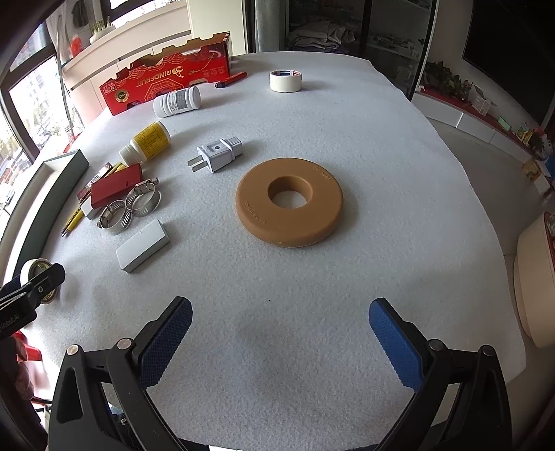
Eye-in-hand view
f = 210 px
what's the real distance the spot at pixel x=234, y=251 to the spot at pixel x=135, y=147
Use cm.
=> 17.5 cm
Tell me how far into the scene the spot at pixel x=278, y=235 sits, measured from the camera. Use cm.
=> 14.5 cm
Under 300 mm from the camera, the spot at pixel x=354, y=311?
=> Yep
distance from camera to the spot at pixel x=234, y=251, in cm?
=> 15.6 cm
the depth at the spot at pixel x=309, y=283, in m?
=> 0.144 m
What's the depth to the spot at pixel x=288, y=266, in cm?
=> 15.0 cm
